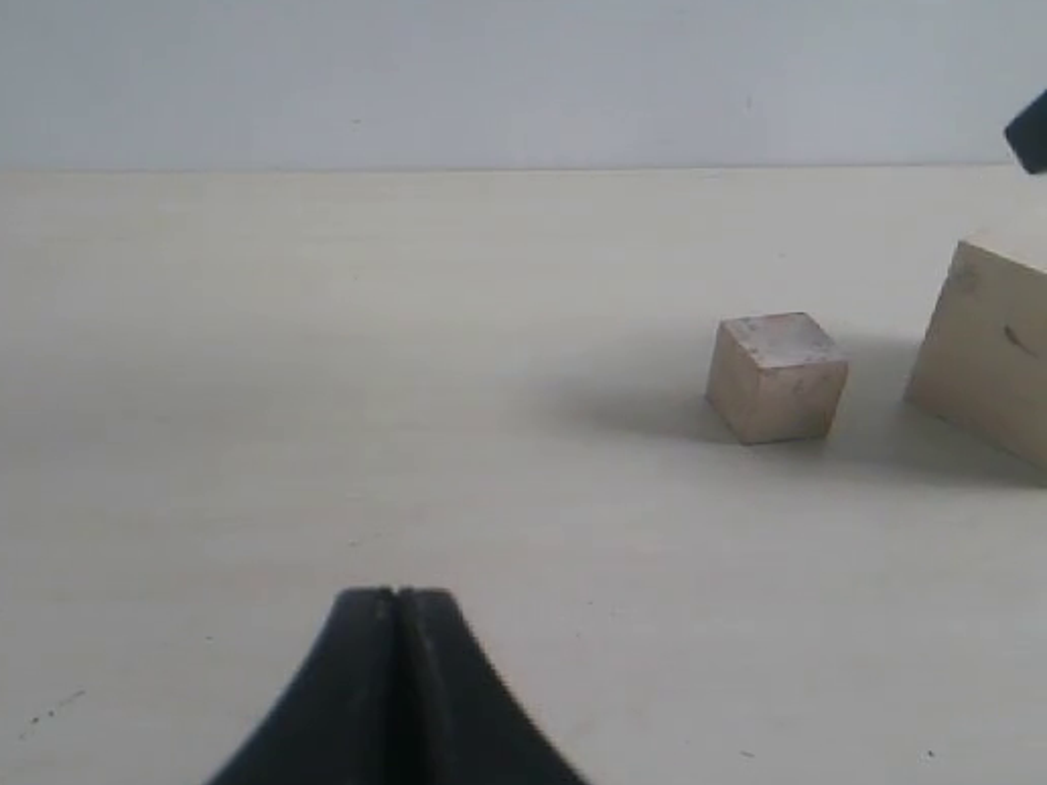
If the large pale wood cube at (981, 362) slid into the tiny pale wood cube at (778, 372), which way would the tiny pale wood cube at (778, 372) get knocked from the camera's view, right or left?
Left.

Imagine wiping the image blank with a sideways stroke beginning at the left border. Does the large pale wood cube at (981, 362) vanish ahead of the centre point?
No.

